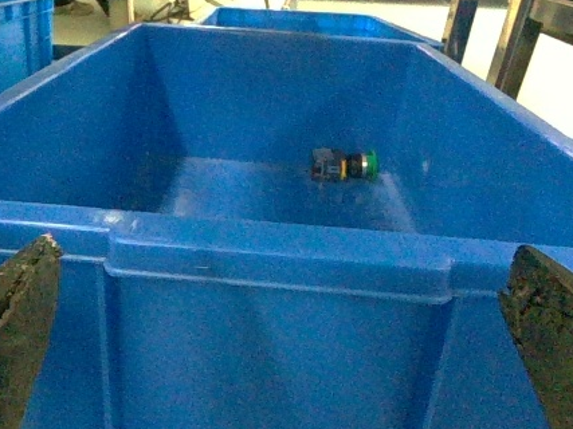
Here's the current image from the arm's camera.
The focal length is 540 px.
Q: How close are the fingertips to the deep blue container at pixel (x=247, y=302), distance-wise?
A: Approx. 11.5 centimetres.
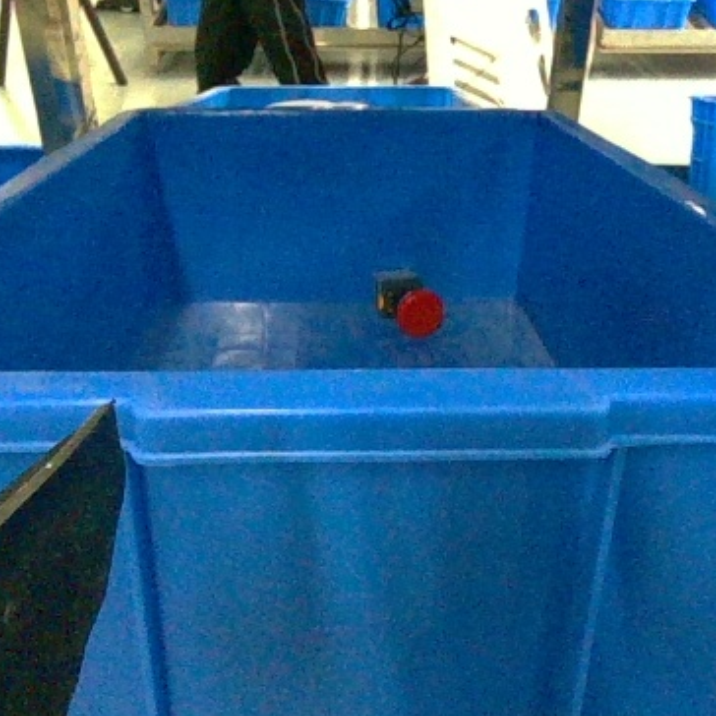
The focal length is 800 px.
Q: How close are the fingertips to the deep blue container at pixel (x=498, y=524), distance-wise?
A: Approx. 13.3 centimetres.
